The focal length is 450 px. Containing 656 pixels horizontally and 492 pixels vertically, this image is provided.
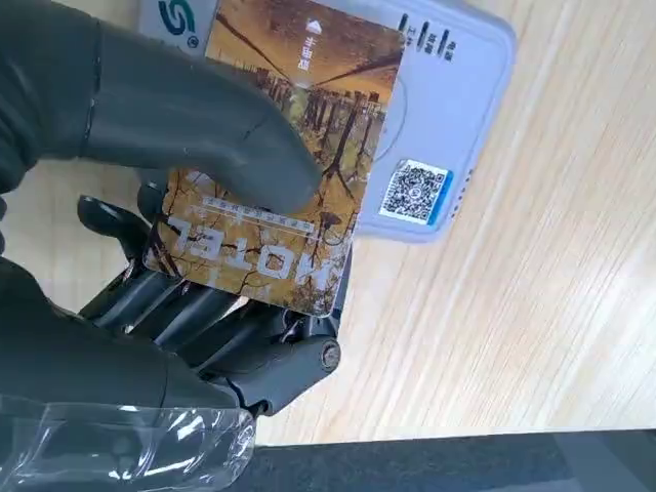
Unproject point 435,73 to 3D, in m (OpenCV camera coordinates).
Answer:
(0.036, -0.059, 0.152)

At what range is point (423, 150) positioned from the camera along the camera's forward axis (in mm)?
162

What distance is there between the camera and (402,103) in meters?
0.152

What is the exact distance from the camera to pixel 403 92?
0.496ft

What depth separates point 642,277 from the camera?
27.8 cm

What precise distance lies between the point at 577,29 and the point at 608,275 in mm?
144

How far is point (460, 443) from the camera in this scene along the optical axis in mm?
1595

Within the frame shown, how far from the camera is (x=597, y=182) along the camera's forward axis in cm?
23.4

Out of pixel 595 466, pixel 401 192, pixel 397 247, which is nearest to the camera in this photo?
pixel 401 192

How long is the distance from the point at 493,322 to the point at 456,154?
124 millimetres

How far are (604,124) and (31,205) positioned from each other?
25.8cm

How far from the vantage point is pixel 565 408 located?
0.312 m

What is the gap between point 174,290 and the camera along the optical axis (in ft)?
0.401

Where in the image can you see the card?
(327, 190)

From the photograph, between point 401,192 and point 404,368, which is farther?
point 404,368

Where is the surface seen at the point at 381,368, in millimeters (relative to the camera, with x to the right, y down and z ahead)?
(29, 66, 239)

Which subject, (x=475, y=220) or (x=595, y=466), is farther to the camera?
(x=595, y=466)

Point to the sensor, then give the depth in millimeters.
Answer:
[450, 92], 157 millimeters

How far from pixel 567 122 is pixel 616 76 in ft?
0.097
